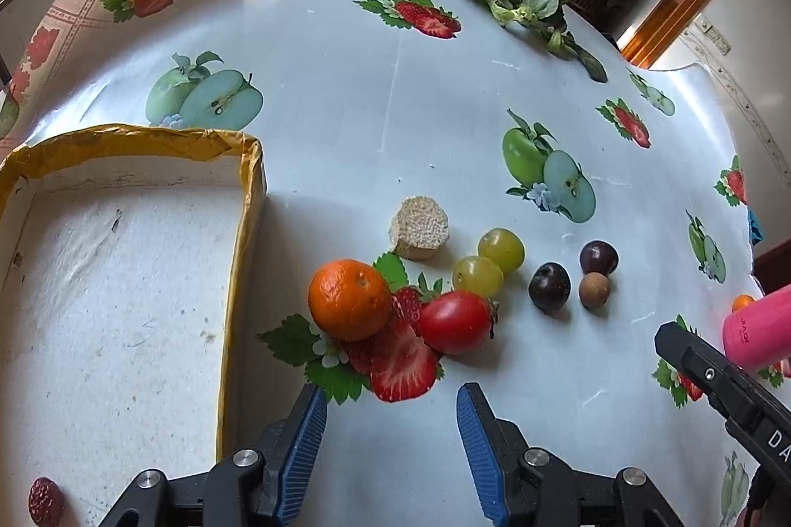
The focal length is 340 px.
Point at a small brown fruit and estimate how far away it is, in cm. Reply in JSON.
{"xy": [594, 291], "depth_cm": 18.5}
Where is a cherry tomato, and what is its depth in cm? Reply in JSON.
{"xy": [455, 323], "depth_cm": 14.9}
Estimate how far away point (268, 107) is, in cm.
18.0
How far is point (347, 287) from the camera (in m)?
0.135
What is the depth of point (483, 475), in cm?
8.1
